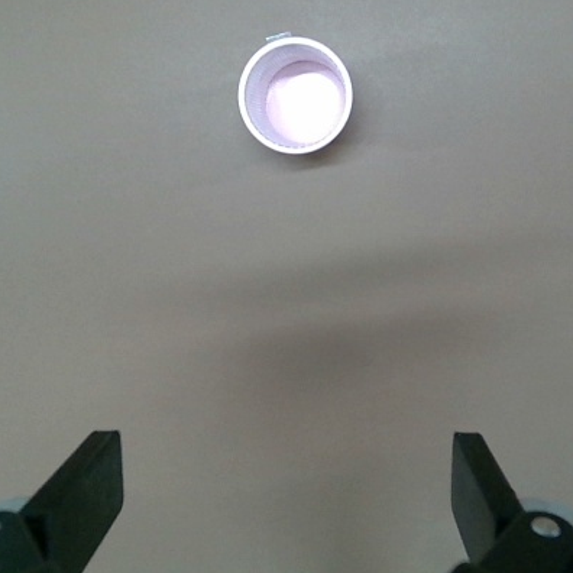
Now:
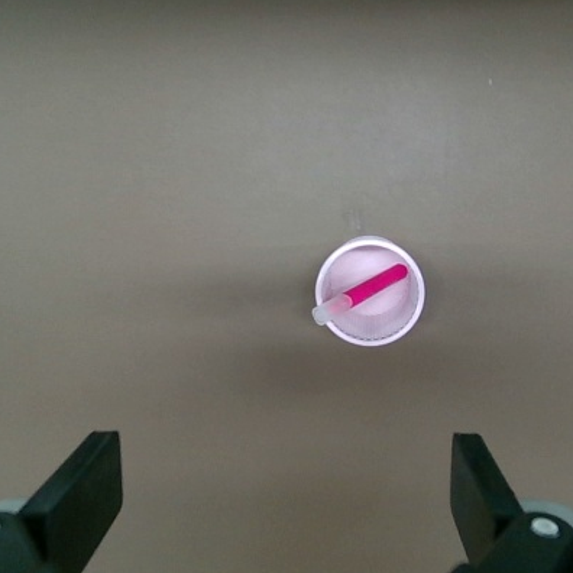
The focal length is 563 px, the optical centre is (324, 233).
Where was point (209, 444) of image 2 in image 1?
[169, 302]
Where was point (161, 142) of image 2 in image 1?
out of view
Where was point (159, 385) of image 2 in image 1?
[109, 248]
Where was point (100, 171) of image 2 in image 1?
[7, 28]
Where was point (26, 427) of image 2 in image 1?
out of view
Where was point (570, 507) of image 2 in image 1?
[546, 313]
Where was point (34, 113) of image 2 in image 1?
out of view
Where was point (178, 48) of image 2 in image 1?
out of view
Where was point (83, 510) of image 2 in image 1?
on the gripper
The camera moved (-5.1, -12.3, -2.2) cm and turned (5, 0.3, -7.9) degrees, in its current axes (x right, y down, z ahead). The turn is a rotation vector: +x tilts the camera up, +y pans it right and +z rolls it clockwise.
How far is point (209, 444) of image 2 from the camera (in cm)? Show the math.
Match in image 1: (169, 302)
Lens distortion: small
Without the rotation = (169, 302) rotated by (-5, -0.3, 7.9) degrees = (152, 330)
Parallax in y = 330 − 444 = -114 px
Pixels from centre = 330 − 233 = 97 px
Depth = (focal length × move down − pixels from centre × move ahead) ÷ parallax = (563 × (-12.3) − 97 × (-2.2)) ÷ (-114) = (-6924.9 − (-213.4)) ÷ (-114) = -6711.5 ÷ (-114) = 58.9 cm
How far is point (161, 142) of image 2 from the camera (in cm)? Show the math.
Match in image 1: out of view, so can't triangulate
Estimated depth ≈ 55.3 cm
